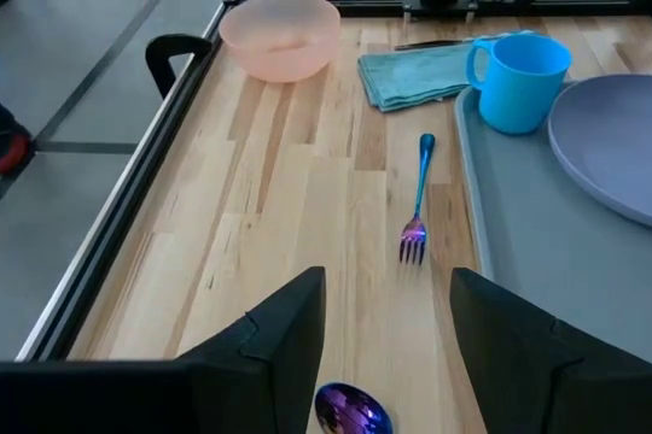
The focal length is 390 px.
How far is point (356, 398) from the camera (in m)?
0.286
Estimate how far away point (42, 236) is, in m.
1.461
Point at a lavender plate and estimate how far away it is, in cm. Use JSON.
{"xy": [647, 128], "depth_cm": 48.9}
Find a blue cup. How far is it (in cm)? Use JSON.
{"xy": [529, 97], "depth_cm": 43.2}
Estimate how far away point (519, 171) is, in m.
0.447
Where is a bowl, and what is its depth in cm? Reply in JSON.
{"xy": [279, 34], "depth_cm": 65.4}
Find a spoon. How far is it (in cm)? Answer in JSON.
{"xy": [349, 411], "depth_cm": 28.0}
